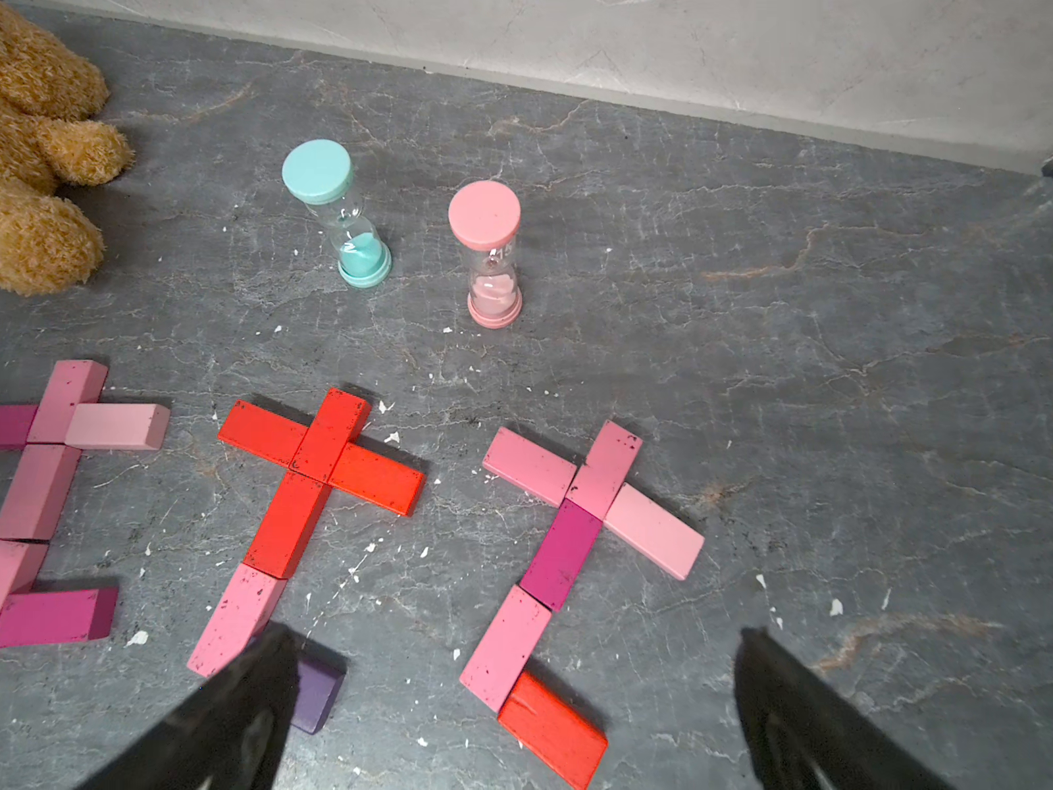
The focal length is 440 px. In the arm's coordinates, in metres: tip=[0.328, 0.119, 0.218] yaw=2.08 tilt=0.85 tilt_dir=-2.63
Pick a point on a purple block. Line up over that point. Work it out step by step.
Purple block: pixel (552, 574)
Spot straight below the gripper: (527, 611)
Gap right in the picture ≈ 0.016 m
Gap up in the picture ≈ 0.020 m
Picture right, in the arm's axes = (cos(yaw), sin(yaw)) = (cos(2.08), sin(2.08)) = (-0.487, 0.873)
Picture up, in the arm's axes = (-sin(yaw), cos(yaw)) = (-0.873, -0.487)
Move = gap right * picture right + gap up * picture up = 0.016 * (-0.487, 0.873) + 0.020 * (-0.873, -0.487) = (-0.025, 0.004) m
New position = tip + move = (0.328, 0.119) + (-0.025, 0.004) = (0.303, 0.123) m
Length of the move = sqrt((-0.025)^2 + 0.004^2) = 0.025 m
Already lined up (within 0.02 m)? 0.025 >= 0.02, so no
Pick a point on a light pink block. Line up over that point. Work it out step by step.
Light pink block: pixel (648, 528)
Spot straight below the gripper: (527, 611)
Gap right in the picture ≈ 0.079 m
Gap up in the picture ≈ 0.047 m
Picture right, in the arm's axes = (cos(yaw), sin(yaw)) = (cos(2.08), sin(2.08)) = (-0.487, 0.873)
Picture up, in the arm's axes = (-sin(yaw), cos(yaw)) = (-0.873, -0.487)
Move = gap right * picture right + gap up * picture up = 0.079 * (-0.487, 0.873) + 0.047 * (-0.873, -0.487) = (-0.080, 0.046) m
New position = tip + move = (0.328, 0.119) + (-0.080, 0.046) = (0.248, 0.165) m
Length of the move = sqrt((-0.080)^2 + 0.046^2) = 0.092 m
Already lined up (within 0.02 m)? 0.092 >= 0.02, so no
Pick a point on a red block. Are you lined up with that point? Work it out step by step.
Red block: pixel (284, 533)
Spot straight below the gripper: (527, 611)
Gap right in the picture ≈ -0.158 m
Gap up in the picture ≈ 0.043 m
Picture right, in the arm's axes = (cos(yaw), sin(yaw)) = (cos(2.08), sin(2.08)) = (-0.487, 0.873)
Picture up, in the arm's axes = (-sin(yaw), cos(yaw)) = (-0.873, -0.487)
Move = gap right * picture right + gap up * picture up = -0.158 * (-0.487, 0.873) + 0.043 * (-0.873, -0.487) = (0.039, -0.159) m
New position = tip + move = (0.328, 0.119) + (0.039, -0.159) = (0.367, -0.040) m
Length of the move = sqrt(0.039^2 + (-0.159)^2) = 0.164 m
Lined up (within 0.02 m)? 0.164 >= 0.02, so no
